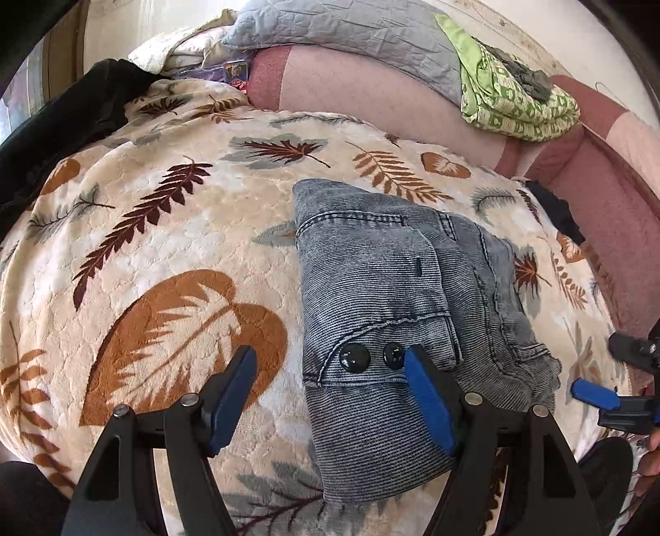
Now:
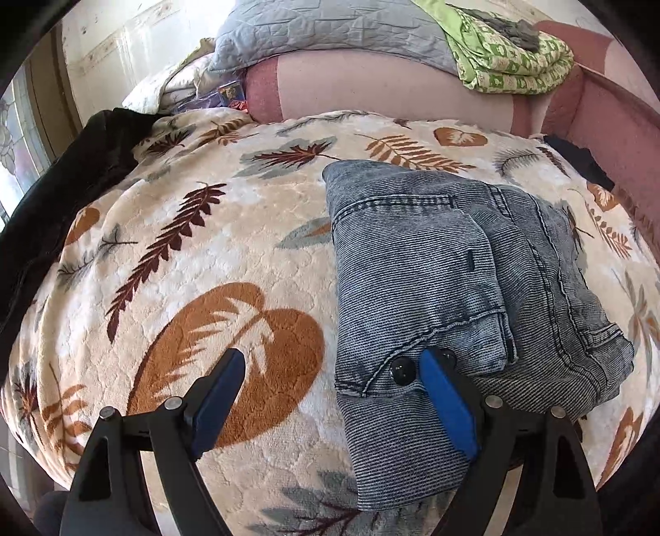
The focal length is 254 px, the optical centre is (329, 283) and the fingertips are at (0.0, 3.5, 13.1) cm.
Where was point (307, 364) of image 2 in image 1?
[270, 361]
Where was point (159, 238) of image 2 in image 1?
[137, 207]
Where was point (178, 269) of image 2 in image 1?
[152, 245]
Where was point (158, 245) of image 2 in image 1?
[135, 215]
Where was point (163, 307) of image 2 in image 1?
[134, 281]
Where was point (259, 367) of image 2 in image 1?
[224, 357]
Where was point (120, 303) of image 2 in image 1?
[89, 269]
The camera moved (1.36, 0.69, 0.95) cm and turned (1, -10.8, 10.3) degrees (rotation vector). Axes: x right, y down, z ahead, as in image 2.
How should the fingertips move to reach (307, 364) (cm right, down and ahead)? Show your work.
Same point in image 1: (270, 361)
Lens distortion: small
Corrected for the turn = (270, 361) rotated by (-1, 10.8, -10.3) degrees = (333, 369)
Shift in x = 333 − 307 = 26 px
Pixels from centre = 333 − 329 = 4 px
Depth = (focal length × move right − pixels from centre × move ahead) / shift = (254 × 1.36 − 4 × 0.95) / 26 = (345.44 − 3.8) / 26 = 341.64 / 26 = 13.1 cm
Right of the camera ≈ -1.2 cm
Down from the camera ≈ 4.4 cm
Offset = (right, down, depth) − fingertips = (-1.2, 4.4, 13.1) − (0.0, 3.5, 13.1) = (-1.2, 0.9, 0.0) cm
Between the fingers? yes
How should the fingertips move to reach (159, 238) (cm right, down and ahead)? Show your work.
Same point in image 1: (137, 207)
Lens distortion: too large to triangulate
Depth by eye ≈ 22.4 cm
Right of the camera ≈ -18.2 cm
Down from the camera ≈ -4.8 cm
Offset = (right, down, depth) − fingertips = (-18.2, -4.8, 22.4) − (0.0, 3.5, 13.1) = (-18.2, -8.3, 9.3) cm
Between the fingers? no
